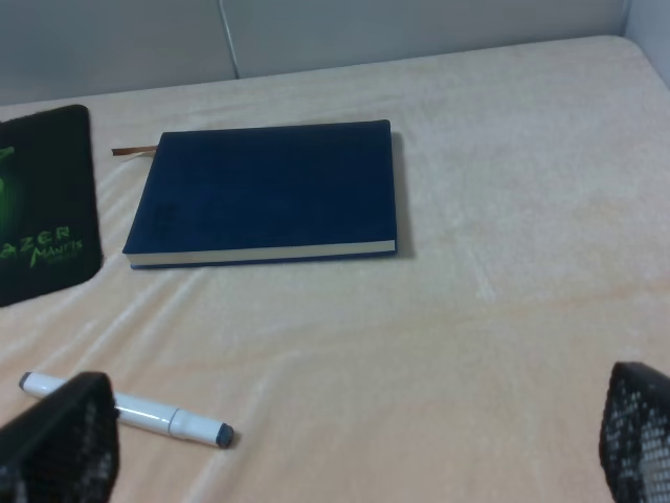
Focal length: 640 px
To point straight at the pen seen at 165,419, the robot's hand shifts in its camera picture down.
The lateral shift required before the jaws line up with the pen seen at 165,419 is 100 millimeters left.
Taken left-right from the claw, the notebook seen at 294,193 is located 25 millimeters left.
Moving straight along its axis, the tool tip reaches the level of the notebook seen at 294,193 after 401 millimeters.
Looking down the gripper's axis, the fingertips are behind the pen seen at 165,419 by 226 millimeters.
